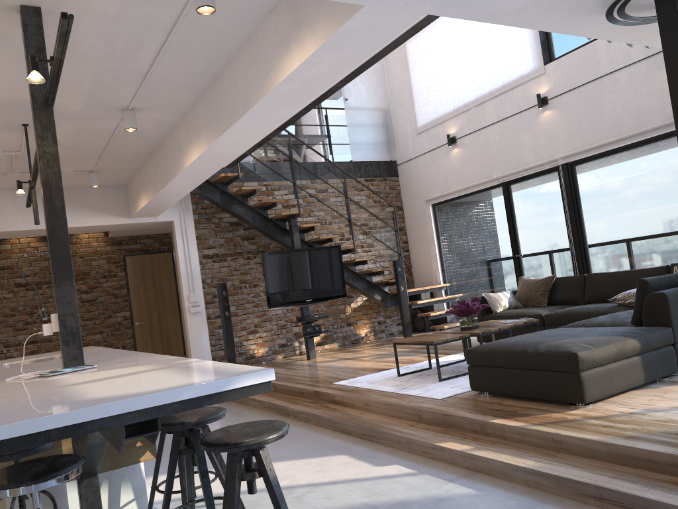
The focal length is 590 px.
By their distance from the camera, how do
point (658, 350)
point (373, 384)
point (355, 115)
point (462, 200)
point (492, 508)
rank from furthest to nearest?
point (355, 115) → point (462, 200) → point (373, 384) → point (658, 350) → point (492, 508)

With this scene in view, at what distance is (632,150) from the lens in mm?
6538

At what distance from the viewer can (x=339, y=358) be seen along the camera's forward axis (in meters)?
7.75

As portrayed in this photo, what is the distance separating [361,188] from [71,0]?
6.79 metres

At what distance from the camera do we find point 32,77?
2.59 meters

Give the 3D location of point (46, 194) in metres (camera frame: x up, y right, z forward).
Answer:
(0.37, -1.55, 3.11)

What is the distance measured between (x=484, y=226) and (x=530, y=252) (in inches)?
34.6

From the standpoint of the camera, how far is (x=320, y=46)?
315 centimetres

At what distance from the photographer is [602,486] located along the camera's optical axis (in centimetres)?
258

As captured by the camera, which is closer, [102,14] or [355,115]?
[102,14]

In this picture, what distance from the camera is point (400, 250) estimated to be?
28.6 ft

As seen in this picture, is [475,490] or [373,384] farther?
[373,384]

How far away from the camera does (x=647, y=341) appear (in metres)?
3.85

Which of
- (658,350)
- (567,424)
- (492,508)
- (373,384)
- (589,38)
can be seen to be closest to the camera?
(492,508)

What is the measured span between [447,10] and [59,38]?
164cm

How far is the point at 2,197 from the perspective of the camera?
712 centimetres

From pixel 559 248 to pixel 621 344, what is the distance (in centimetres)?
398

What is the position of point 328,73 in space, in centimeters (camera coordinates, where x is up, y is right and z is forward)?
(115, -7, 357)

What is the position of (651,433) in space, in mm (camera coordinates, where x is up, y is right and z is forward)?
(-838, 1545, 2906)

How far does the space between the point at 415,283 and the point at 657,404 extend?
6667 millimetres

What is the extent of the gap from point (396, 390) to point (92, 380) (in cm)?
309

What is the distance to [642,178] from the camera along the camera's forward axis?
6.47 m

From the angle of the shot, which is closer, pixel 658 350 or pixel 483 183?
pixel 658 350
